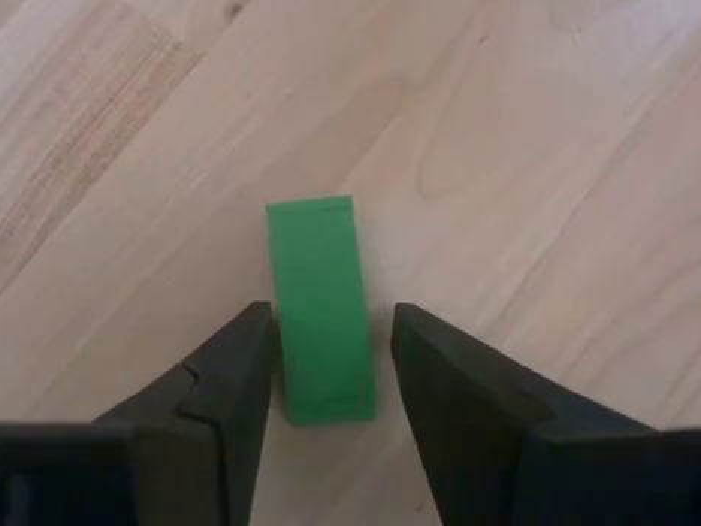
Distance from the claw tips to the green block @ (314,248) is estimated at 0.031 metres.
